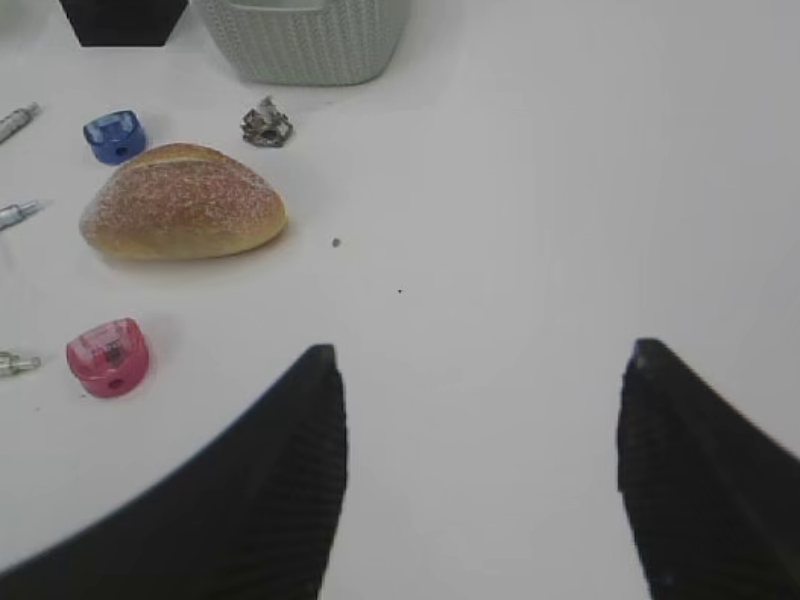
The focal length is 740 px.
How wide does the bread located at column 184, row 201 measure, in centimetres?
6.9 cm
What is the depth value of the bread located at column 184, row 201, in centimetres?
42.1 cm
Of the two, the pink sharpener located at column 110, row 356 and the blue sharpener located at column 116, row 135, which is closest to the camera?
the pink sharpener
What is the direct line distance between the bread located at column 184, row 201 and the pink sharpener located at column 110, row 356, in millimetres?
90 mm
